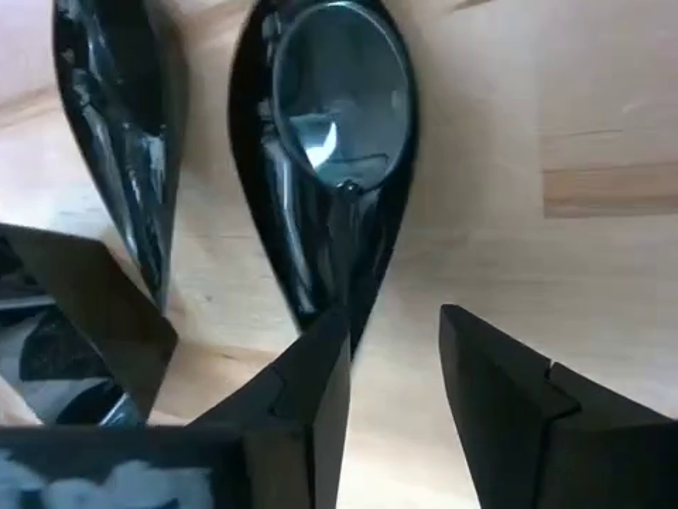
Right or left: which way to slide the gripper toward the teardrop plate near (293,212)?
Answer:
left
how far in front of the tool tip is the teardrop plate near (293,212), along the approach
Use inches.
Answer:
around 0.7 in
